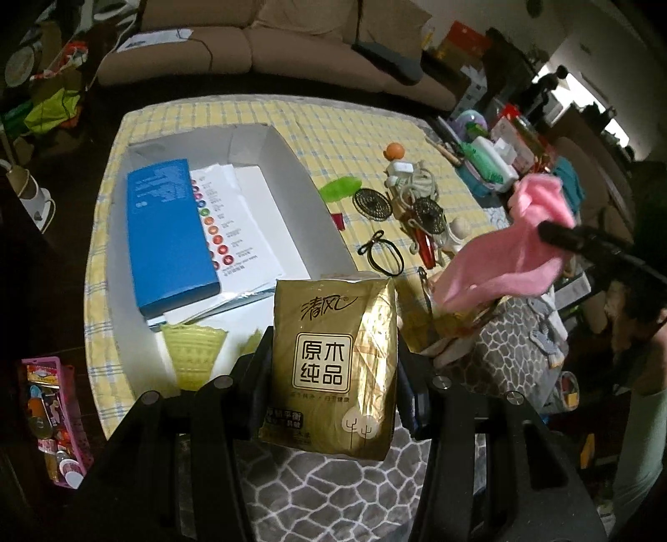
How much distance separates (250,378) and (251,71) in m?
1.03

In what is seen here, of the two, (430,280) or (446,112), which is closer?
(430,280)

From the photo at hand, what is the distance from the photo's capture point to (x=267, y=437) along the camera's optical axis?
0.09 meters

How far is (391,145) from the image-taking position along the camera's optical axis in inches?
18.22

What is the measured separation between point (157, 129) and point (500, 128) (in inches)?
35.88

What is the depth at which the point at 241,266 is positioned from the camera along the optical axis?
235 mm

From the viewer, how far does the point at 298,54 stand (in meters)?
0.73

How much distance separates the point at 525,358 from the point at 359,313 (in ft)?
1.55

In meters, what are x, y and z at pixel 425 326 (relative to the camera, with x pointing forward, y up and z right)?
(0.318, -0.075, 0.123)

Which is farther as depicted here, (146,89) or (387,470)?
(146,89)

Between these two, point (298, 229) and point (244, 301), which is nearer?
point (244, 301)

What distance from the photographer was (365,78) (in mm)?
897

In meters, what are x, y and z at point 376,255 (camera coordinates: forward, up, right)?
(0.341, 0.018, 0.060)

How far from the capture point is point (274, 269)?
248 mm

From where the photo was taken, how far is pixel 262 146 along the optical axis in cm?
31.1

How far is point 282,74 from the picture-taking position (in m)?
0.76

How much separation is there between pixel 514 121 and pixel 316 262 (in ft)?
2.90

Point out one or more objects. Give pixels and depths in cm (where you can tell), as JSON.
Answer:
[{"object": "brown sofa", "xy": [267, 55], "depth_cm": 68.5}, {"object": "yellow-green cloth", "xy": [193, 353], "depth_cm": 18.1}, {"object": "black band", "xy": [382, 254]}, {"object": "gold tissue pack", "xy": [333, 359], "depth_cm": 9.2}, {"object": "yellow checked tablecloth", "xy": [333, 125], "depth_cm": 47.4}, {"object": "white box", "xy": [288, 157], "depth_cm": 28.4}]
